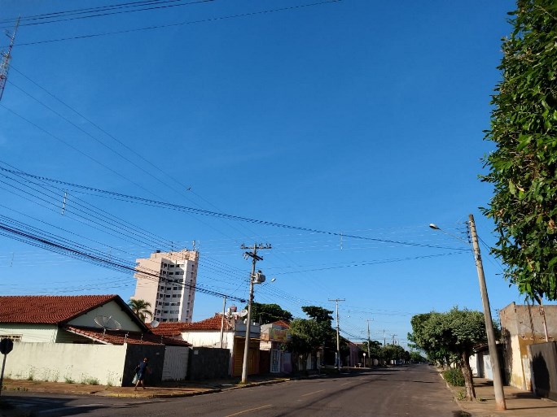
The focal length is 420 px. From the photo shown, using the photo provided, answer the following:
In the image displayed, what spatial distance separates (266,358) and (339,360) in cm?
2167

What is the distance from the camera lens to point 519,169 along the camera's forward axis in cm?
907

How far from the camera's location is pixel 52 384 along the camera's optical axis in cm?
2236

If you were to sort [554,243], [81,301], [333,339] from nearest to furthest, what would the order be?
[554,243]
[81,301]
[333,339]

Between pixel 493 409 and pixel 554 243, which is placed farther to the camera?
pixel 493 409

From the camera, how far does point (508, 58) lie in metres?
9.84

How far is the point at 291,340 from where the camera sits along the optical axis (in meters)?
46.5

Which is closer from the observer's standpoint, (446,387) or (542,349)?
(542,349)

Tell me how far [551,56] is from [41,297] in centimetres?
3666

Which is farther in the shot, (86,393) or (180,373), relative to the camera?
(180,373)

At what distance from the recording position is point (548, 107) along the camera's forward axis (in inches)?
284

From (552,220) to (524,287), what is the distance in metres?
1.70

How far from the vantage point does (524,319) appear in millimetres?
26797

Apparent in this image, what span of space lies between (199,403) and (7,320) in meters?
18.9

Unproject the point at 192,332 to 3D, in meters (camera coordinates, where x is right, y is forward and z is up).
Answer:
(-8.07, 39.75, -11.70)

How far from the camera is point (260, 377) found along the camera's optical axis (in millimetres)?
37969

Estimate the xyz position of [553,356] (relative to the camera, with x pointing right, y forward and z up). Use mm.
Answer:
(12168, 18734, -6562)

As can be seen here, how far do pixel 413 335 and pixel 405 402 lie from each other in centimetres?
1654

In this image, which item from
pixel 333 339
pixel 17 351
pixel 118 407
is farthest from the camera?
pixel 333 339

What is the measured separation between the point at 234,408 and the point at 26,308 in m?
23.2

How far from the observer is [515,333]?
88.7 feet

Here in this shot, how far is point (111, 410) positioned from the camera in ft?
44.7

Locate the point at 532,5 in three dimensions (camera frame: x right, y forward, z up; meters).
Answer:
(4.59, 7.65, 3.68)
